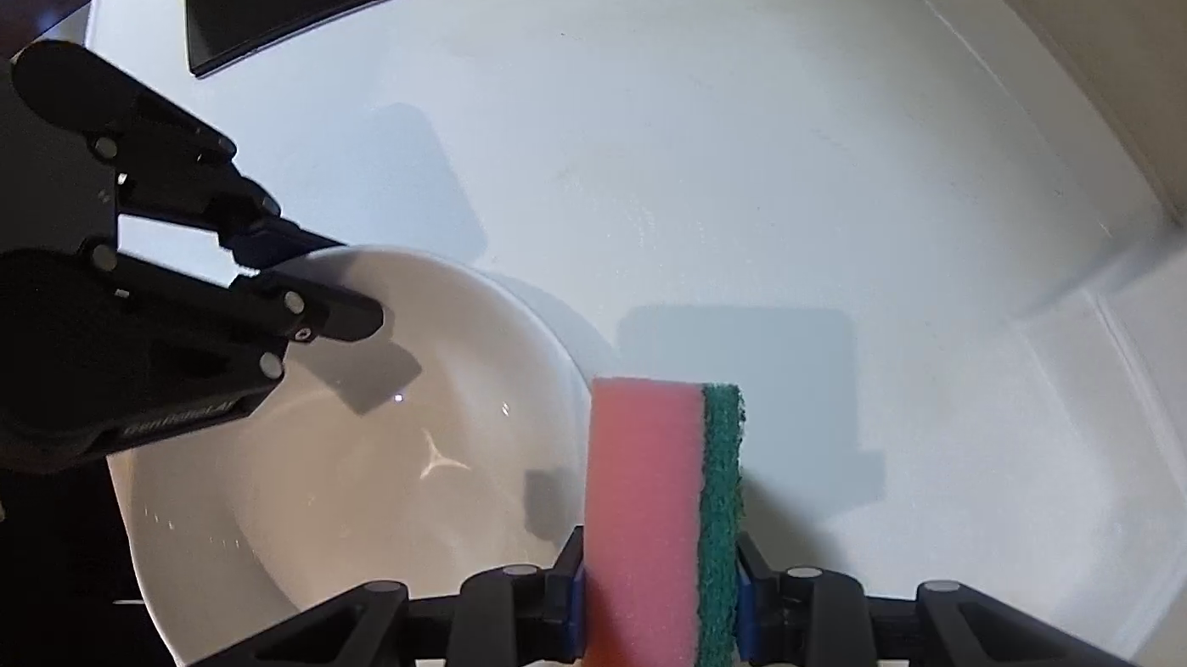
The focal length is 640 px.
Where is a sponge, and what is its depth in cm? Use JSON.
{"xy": [662, 478], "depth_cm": 11.6}
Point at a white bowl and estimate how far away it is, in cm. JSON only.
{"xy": [422, 454], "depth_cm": 23.6}
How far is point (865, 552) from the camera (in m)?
0.263
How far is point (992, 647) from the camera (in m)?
0.071
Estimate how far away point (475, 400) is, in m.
0.235
